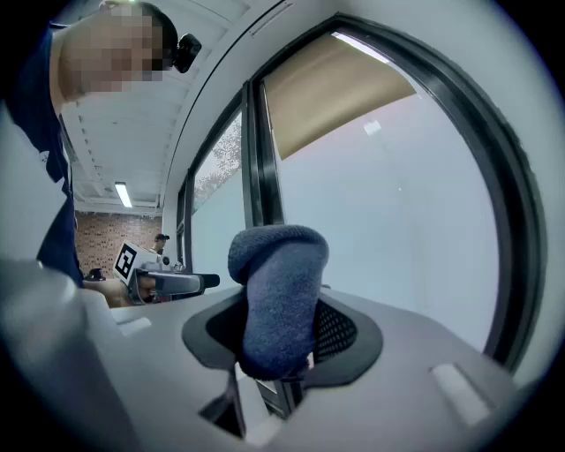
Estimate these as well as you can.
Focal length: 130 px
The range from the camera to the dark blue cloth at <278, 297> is 7.2 cm.
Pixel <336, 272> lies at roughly 38.5 cm from the camera.
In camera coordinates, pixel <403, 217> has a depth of 27.3 cm.
